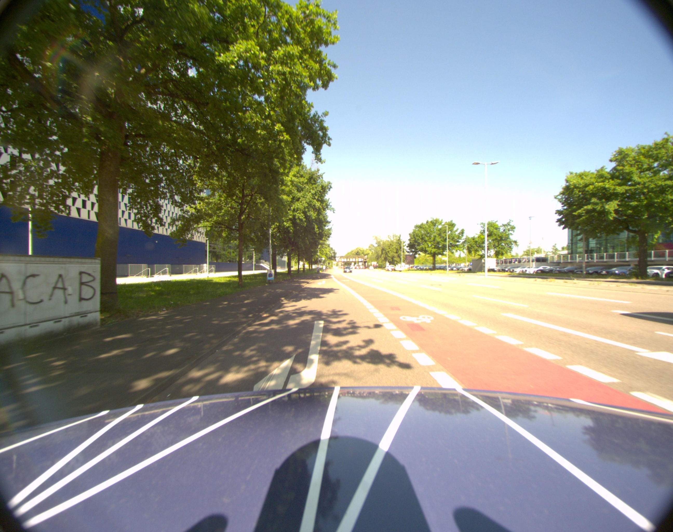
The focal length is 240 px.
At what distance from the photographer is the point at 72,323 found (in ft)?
15.8

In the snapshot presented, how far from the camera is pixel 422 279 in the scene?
23.8 meters

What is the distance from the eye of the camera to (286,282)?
916 inches

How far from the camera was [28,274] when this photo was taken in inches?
162

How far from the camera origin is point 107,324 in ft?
19.5

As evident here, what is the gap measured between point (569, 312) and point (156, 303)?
558 inches

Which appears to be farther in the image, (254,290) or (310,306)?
(254,290)

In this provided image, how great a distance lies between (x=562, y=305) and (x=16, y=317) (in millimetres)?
14346

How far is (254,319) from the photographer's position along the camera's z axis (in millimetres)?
7287

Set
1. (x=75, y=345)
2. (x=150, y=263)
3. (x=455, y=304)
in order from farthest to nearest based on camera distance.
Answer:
(x=150, y=263), (x=455, y=304), (x=75, y=345)

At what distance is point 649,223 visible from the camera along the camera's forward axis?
1879 cm

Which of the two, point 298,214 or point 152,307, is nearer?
point 152,307

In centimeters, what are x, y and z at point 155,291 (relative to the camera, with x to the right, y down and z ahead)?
(-1001, 124, 1299)

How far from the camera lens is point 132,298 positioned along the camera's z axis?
33.8ft

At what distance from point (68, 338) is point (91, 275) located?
1324 millimetres

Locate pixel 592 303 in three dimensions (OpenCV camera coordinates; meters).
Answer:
(9.59, 1.29, 8.89)

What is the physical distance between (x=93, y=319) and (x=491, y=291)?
1621cm

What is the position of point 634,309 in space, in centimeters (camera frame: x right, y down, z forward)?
(949, 131, 754)

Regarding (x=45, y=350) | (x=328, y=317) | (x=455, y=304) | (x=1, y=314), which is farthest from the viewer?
(x=455, y=304)

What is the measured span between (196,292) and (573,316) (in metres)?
16.3

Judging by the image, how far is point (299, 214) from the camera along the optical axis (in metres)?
22.4

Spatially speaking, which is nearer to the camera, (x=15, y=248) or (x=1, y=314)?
(x=1, y=314)

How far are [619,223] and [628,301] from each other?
19.3 metres
